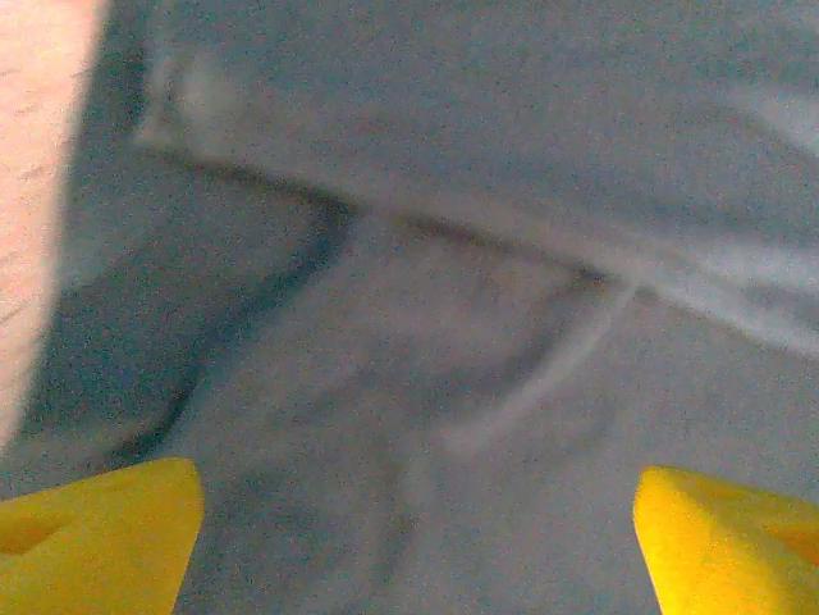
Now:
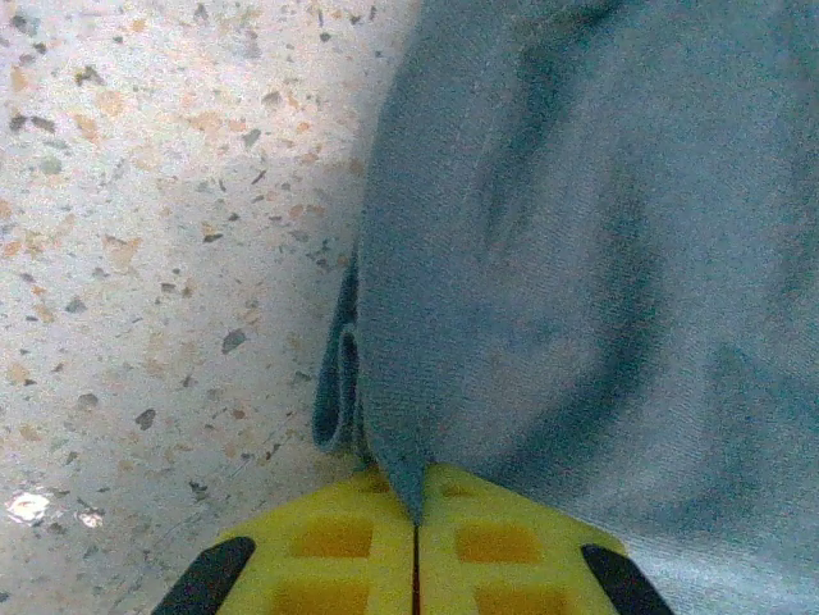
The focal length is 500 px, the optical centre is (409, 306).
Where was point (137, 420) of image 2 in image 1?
out of view
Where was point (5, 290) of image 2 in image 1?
out of view
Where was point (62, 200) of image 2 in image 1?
out of view
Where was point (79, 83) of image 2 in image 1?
out of view
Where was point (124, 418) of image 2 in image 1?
out of view
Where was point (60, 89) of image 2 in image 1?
out of view
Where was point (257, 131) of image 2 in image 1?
out of view
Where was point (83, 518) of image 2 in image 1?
out of view
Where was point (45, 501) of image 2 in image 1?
out of view
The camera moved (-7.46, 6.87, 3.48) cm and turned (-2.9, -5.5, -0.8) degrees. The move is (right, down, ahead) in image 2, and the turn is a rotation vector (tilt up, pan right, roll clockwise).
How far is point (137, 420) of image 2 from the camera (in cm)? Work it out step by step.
Match in image 1: out of view, so can't triangulate
Depth ≈ 8.0 cm
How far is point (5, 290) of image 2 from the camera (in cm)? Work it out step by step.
Match in image 1: out of view, so can't triangulate
Depth ≈ 7.3 cm
